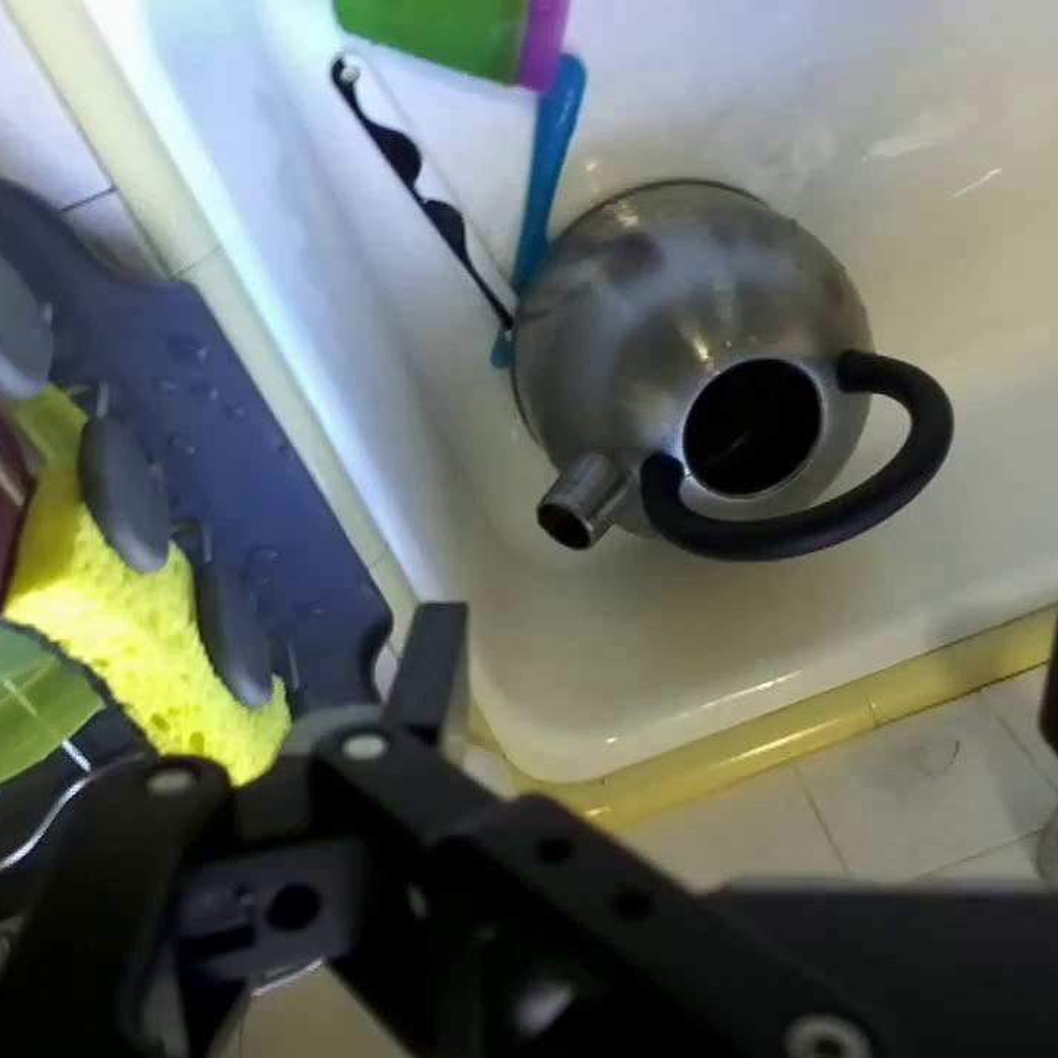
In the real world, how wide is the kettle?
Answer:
~212 millimetres
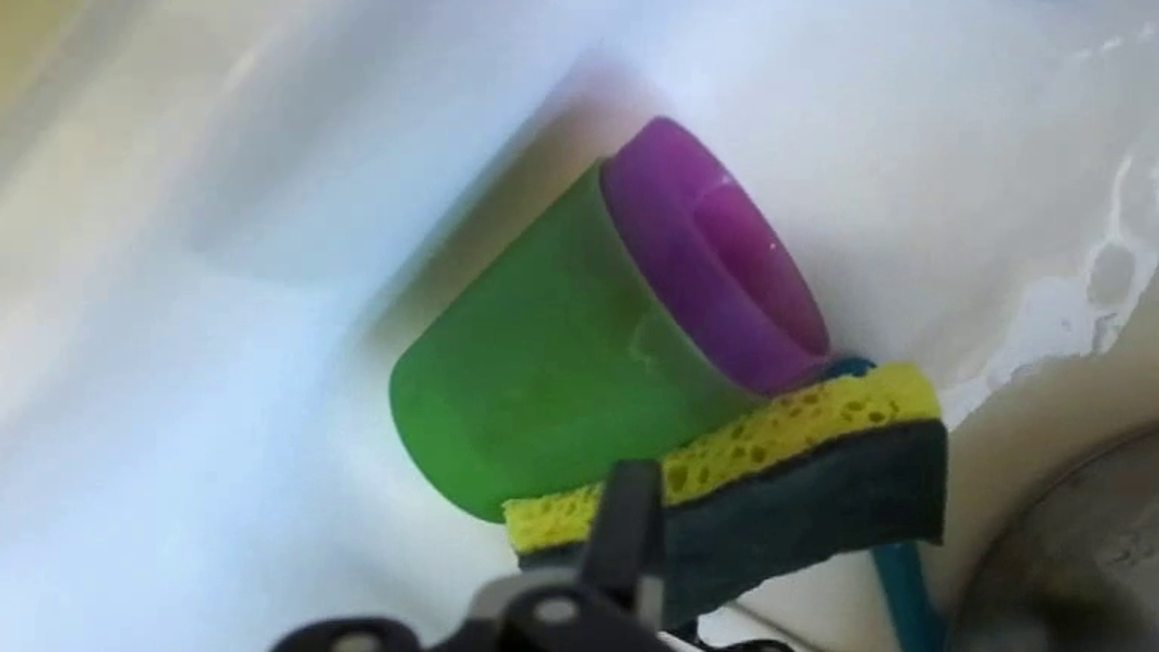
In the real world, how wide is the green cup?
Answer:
~65 millimetres
